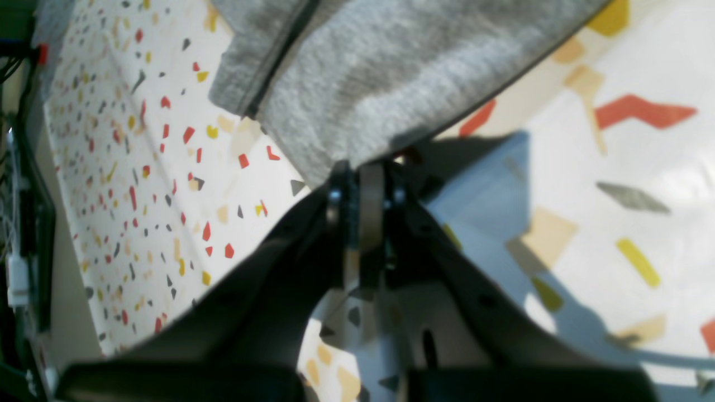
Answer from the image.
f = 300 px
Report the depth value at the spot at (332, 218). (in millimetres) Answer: roughly 90 mm
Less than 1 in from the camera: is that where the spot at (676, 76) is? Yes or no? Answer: no
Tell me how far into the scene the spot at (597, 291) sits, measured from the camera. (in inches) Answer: roughly 3.9 in
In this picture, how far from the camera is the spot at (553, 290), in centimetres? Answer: roughly 10.5 cm
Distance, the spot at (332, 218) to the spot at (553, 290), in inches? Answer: roughly 3.2 in
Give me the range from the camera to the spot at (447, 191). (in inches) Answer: roughly 4.8 in
